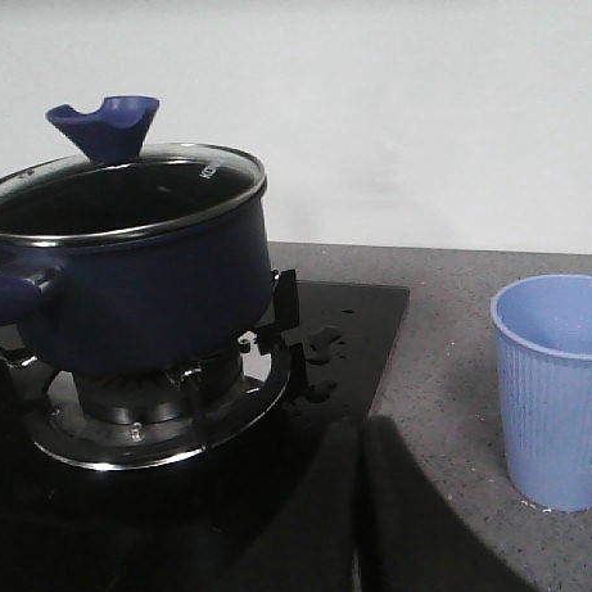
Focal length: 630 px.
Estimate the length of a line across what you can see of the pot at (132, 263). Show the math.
True size: about 12.6 cm
Edges: (103, 160), (117, 373)
Apparent size = sqrt((117 - 103)^2 + (373 - 160)^2) = 213 px
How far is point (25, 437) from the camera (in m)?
0.395
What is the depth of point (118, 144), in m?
0.355
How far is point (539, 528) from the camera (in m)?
0.319
